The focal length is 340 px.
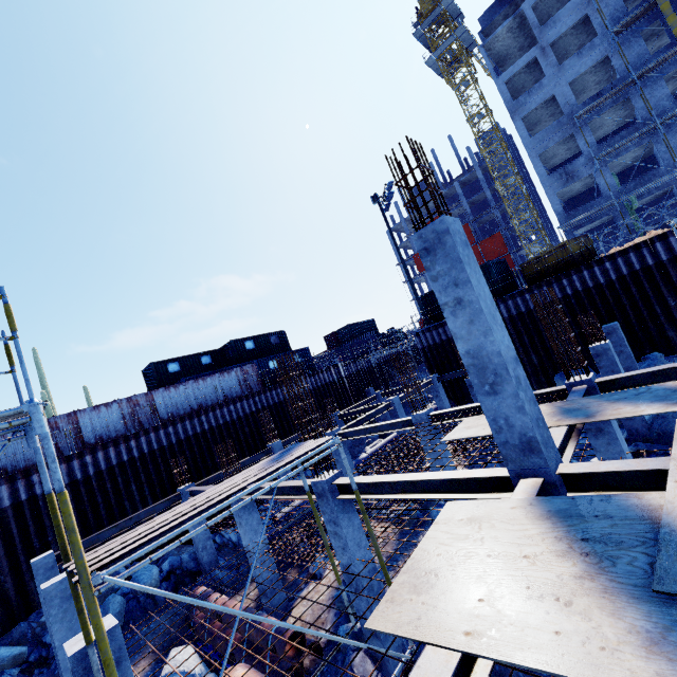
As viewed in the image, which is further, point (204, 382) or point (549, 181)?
point (549, 181)

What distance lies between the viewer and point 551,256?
20344mm

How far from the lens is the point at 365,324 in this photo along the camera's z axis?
50125 millimetres

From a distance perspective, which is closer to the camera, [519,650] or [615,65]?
[519,650]

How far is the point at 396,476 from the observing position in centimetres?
713

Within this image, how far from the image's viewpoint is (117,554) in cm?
397

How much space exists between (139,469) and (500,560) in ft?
64.4

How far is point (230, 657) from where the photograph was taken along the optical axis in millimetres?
10172

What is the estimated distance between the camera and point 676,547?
284 centimetres

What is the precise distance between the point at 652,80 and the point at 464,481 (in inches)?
1467

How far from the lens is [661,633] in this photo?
230 cm

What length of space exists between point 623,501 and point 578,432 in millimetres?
3581

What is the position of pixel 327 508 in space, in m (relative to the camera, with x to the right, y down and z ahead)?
(-0.27, 4.17, 8.32)

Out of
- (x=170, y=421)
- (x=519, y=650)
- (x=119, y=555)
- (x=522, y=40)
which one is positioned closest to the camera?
(x=519, y=650)

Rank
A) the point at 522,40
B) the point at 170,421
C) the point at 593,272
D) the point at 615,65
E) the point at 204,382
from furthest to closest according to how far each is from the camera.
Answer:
the point at 522,40 → the point at 615,65 → the point at 204,382 → the point at 170,421 → the point at 593,272

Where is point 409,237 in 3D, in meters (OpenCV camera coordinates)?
(14.32, -20.26, 67.88)

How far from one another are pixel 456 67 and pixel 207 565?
205 feet

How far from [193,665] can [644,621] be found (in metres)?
12.9

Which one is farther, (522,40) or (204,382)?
(522,40)

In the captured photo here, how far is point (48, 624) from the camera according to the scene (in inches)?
438

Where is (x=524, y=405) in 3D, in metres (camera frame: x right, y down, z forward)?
(2.70, 0.98, 4.91)

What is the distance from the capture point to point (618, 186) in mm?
28438

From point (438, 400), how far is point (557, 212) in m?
22.8
